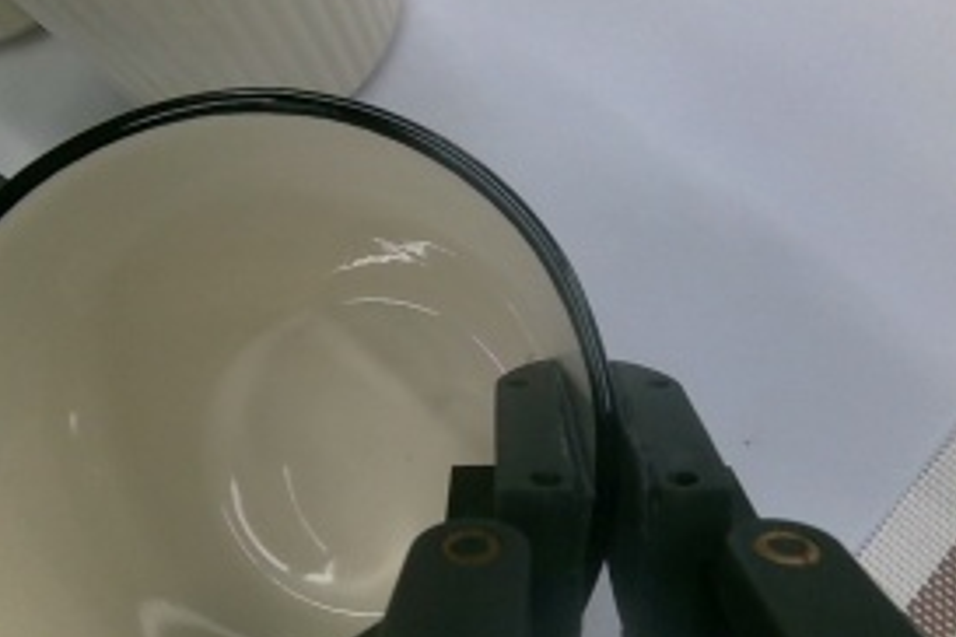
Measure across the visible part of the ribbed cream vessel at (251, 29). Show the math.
Physical span ≈ 8.3 cm
Endpoints: (50, 29), (393, 29)
Span in the image = 393 − 50 = 343 px
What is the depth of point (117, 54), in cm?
16.4
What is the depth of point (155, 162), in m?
0.085
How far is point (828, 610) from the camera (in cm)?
6.1
